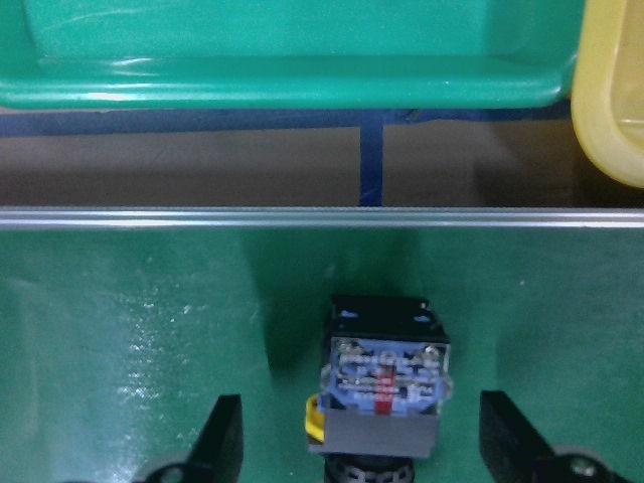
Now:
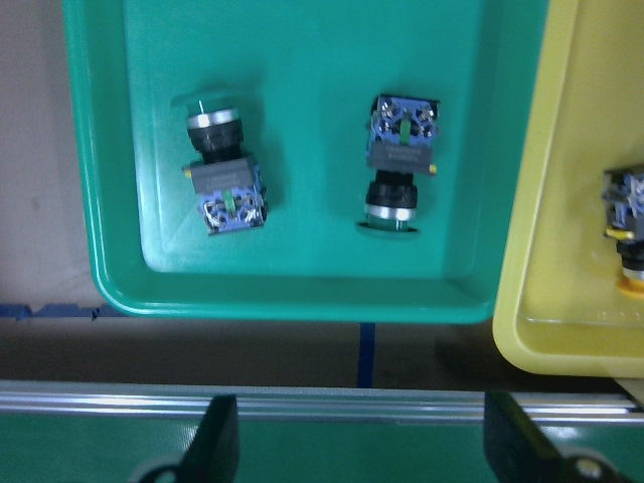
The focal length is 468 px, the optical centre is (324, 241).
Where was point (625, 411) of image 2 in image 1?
out of view
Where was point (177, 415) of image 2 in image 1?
[49, 222]
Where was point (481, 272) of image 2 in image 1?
[547, 33]
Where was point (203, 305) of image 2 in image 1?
[112, 83]
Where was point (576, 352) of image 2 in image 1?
out of view
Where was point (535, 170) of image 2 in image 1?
out of view
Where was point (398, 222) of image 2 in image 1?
out of view
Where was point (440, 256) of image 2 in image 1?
[481, 17]
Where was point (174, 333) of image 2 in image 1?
[87, 159]
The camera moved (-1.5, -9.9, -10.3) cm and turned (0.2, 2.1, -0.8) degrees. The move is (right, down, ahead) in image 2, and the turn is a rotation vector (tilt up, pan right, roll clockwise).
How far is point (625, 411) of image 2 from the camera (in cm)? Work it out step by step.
Same point in image 1: out of view, so can't triangulate
Depth by eye ≈ 26.1 cm
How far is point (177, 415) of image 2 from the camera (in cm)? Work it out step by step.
Same point in image 1: (49, 222)
Lens distortion: small
Corrected for the turn = (49, 222) rotated by (-0.2, -2.1, 0.8) degrees = (26, 219)
Parallax in y = 219 - 415 = -196 px
Pixels from centre = 219 - 241 = -22 px
Depth = (focal length × move down - pixels from centre × move ahead) / parallax = (468 × (-9.9) - (-22) × (-10.3)) / (-196) = (-4633.2 - 226.6) / (-196) = -4859.8 / (-196) = 24.8 cm
